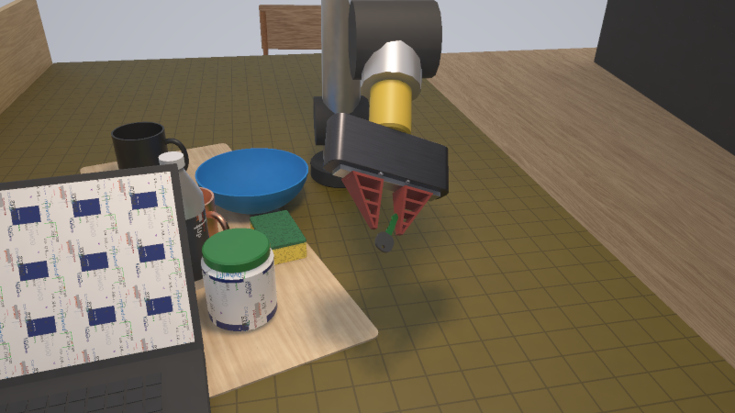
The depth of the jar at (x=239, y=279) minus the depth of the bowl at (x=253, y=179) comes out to -386 mm.
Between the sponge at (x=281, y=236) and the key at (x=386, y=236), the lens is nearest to the key.
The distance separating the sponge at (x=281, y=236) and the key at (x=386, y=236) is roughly 290 mm.
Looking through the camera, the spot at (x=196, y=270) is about 743 mm away.
